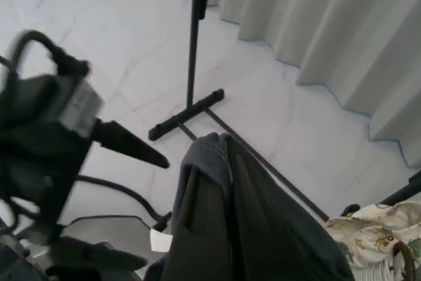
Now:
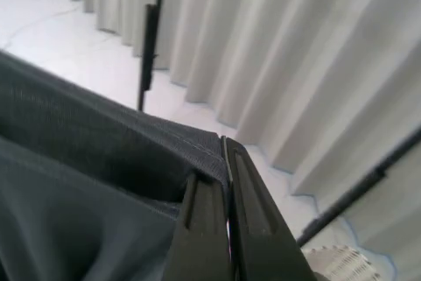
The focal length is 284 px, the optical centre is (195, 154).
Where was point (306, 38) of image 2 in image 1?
out of view
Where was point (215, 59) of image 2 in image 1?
out of view
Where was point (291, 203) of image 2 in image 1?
[368, 149]
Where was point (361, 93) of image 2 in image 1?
out of view
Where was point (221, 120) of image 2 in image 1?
[280, 58]
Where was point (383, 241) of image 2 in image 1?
out of view
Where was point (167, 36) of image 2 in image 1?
out of view
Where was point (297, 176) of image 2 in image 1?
[376, 120]
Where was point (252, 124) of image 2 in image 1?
[321, 59]
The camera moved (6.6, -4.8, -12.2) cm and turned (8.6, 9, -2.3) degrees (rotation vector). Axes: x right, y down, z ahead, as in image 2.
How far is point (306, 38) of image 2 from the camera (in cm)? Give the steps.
In image 1: out of view, so can't triangulate
Depth ~ 115.9 cm
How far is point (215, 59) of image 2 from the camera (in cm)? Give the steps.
In image 1: out of view, so can't triangulate
Depth ~ 156.3 cm
